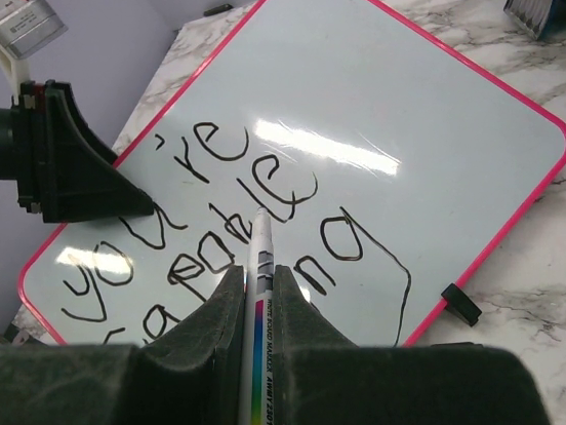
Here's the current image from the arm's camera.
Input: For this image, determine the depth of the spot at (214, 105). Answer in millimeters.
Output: 372
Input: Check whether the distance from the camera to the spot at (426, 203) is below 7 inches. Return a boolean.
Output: false
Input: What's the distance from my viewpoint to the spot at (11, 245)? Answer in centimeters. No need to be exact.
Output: 71
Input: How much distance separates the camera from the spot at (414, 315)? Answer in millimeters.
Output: 312
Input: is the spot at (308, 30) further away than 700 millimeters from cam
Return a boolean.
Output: false
